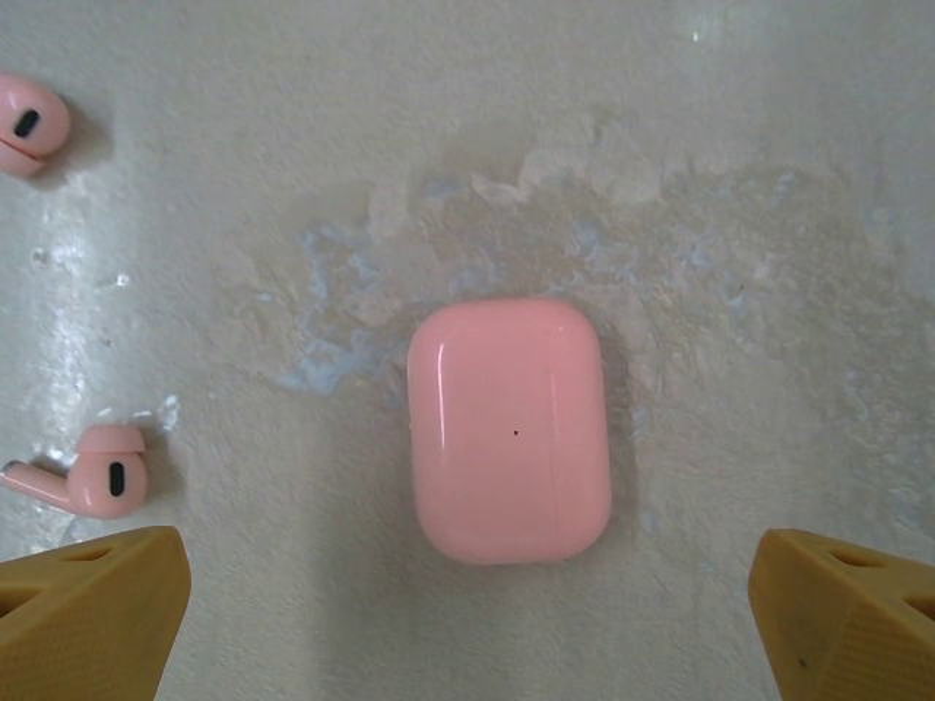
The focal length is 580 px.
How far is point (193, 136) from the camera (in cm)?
14.3
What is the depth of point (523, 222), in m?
0.15
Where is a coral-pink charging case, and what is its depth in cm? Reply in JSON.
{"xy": [507, 416], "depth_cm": 12.6}
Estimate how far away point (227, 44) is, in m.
0.14
